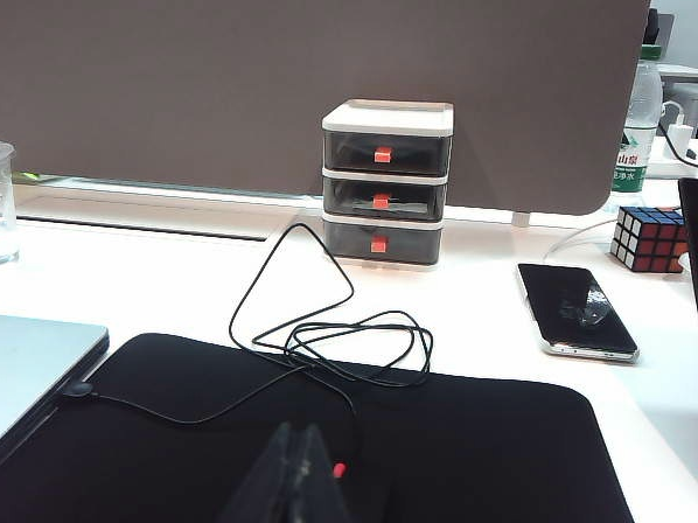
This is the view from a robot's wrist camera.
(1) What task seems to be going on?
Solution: Unclear, possibly handling a cable
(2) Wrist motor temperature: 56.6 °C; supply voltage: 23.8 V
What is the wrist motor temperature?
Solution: The wrist motor temperature is 56.6 °C.
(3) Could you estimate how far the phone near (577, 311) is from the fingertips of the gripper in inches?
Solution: Roughly 17 inches.
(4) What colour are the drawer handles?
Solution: The drawer handles are orange-red.
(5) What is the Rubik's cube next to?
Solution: The Rubik's cube is next to a plastic water bottle.
